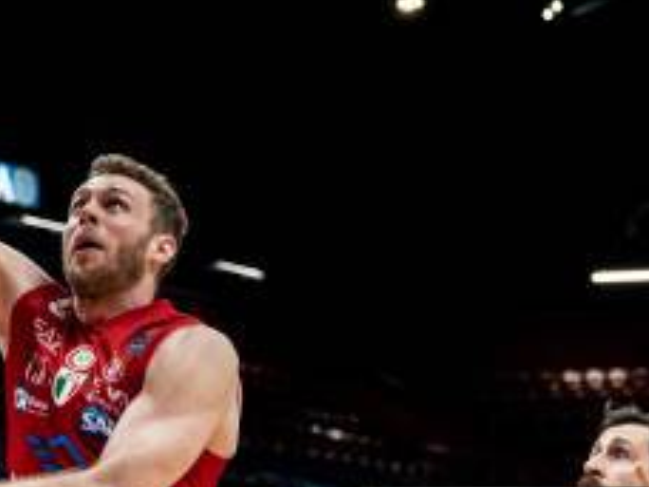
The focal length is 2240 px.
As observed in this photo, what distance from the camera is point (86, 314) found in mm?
4590

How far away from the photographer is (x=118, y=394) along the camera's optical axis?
4.42 m

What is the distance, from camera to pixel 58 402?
4.46 metres

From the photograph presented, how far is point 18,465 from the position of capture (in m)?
4.49

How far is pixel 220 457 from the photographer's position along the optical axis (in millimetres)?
4594

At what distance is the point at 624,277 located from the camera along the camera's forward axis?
30.6m

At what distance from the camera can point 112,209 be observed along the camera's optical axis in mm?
4613

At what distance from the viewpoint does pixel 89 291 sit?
15.0ft

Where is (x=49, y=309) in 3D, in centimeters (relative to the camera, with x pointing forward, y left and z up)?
(461, 57, -13)

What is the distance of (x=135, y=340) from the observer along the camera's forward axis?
14.7ft
